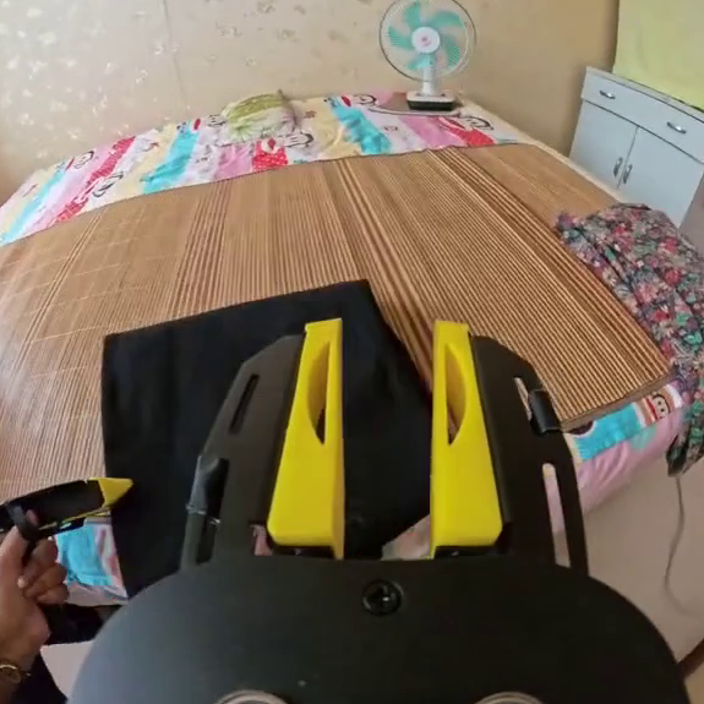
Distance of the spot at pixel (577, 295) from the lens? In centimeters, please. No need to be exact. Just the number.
48
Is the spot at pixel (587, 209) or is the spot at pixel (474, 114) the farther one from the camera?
spot at pixel (474, 114)
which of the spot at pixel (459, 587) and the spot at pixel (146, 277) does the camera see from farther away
spot at pixel (146, 277)
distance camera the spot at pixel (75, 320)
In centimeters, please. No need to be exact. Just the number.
52
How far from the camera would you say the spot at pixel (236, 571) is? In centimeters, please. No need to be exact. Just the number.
5
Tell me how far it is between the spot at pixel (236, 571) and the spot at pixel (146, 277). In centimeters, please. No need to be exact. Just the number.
67
